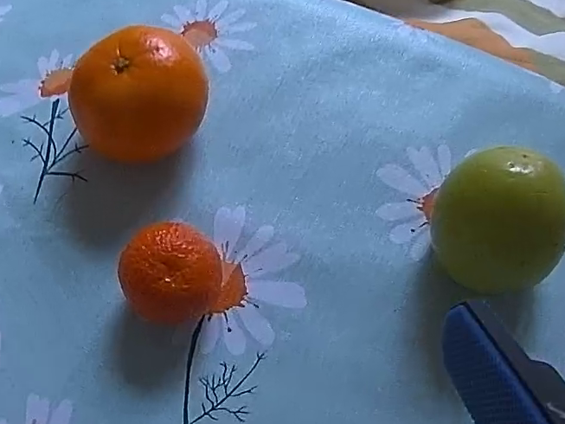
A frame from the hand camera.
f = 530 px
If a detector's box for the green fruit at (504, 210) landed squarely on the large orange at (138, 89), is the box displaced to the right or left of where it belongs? left
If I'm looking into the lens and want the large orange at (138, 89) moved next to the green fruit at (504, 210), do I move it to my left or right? left
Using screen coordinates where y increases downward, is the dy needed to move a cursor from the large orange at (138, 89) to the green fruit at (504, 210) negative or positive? positive
